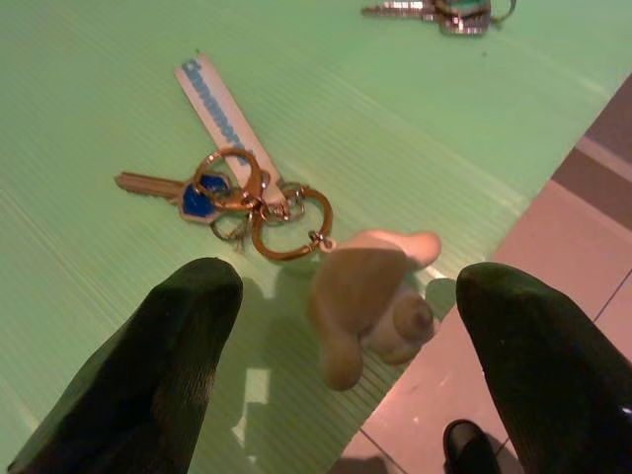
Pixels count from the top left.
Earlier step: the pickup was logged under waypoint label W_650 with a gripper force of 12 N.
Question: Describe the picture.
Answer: Two dark gripper fingers hover over a green surface with a key, a strap and a pale figurine on linked rings, while more keys lie near the top edge and a tiled floor shows at the right.

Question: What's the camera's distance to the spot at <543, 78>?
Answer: 182 mm from the camera.

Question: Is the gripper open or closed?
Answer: Open

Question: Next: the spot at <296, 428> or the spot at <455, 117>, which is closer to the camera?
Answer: The spot at <296, 428> is closer.

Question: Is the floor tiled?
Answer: Yes, the floor is tiled.

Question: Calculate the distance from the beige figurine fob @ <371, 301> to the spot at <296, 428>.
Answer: Somewhere around 51 mm.

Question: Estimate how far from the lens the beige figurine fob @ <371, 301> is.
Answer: 124 mm from the camera.

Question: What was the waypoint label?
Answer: The waypoint label was W_650.

